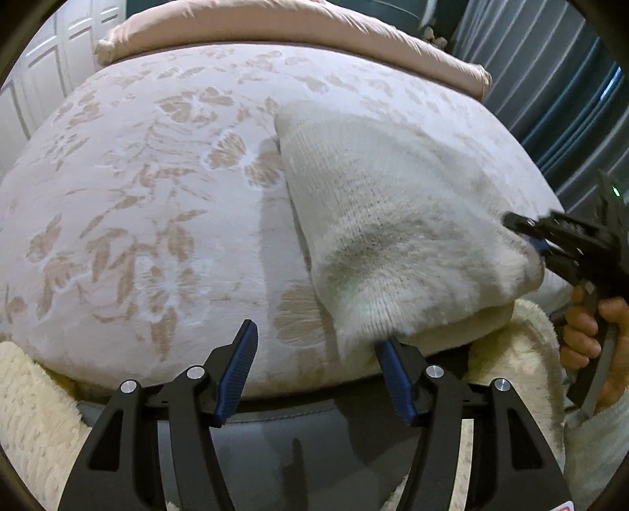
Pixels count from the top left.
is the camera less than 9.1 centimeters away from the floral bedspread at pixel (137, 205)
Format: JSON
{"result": false}
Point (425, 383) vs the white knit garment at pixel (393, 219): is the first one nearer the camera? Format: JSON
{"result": true}
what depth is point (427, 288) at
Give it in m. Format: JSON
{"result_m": 0.112}
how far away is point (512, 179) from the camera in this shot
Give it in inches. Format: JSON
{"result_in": 17.4}
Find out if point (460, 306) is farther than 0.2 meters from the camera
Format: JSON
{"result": false}
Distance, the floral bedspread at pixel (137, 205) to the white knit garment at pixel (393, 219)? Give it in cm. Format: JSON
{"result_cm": 22.8}
